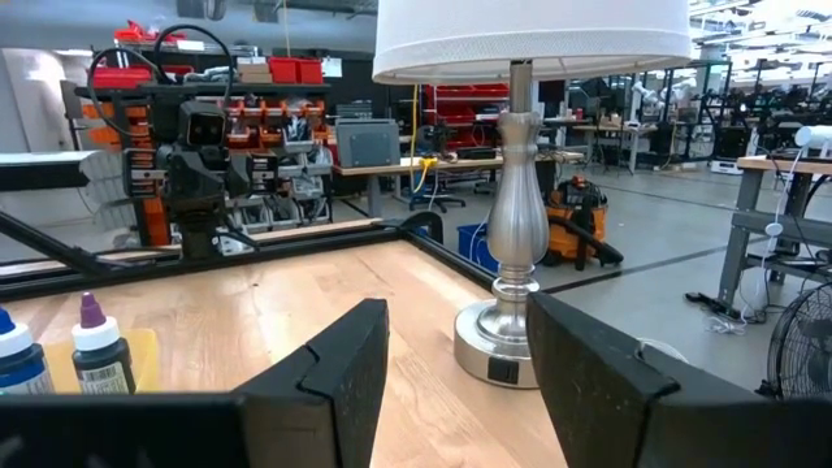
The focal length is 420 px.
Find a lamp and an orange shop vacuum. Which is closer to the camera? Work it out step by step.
Lamp: at (458, 40), depth ≈ 25.9 cm
Orange shop vacuum: at (576, 208), depth ≈ 283.1 cm
Depths: 25.9 < 283.1
Closer to the camera: lamp
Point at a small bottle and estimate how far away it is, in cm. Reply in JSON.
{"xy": [102, 350], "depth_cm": 30.7}
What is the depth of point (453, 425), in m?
0.342
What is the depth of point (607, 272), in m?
2.870
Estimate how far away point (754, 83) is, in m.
4.954
